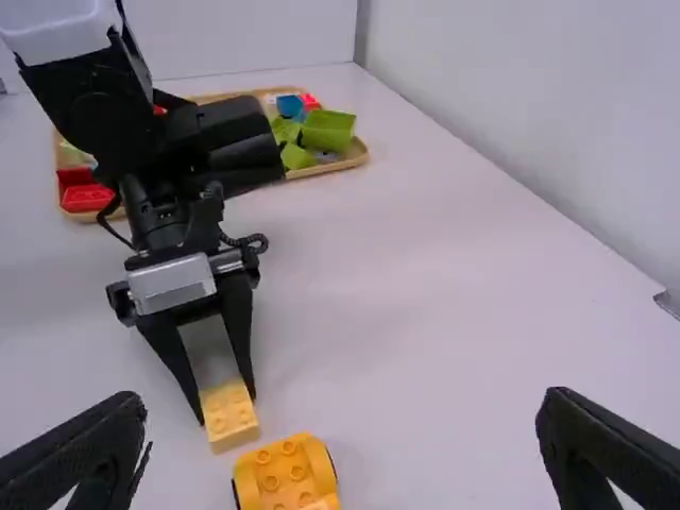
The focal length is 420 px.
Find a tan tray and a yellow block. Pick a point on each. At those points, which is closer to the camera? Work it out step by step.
Tan tray: pixel (355, 156), depth ≈ 57.0 cm
Yellow block: pixel (232, 425), depth ≈ 27.3 cm
Comparison: 27.3 < 57.0
Closer: yellow block
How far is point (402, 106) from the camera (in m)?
0.73
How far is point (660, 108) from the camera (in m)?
0.41
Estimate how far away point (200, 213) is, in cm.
26.6
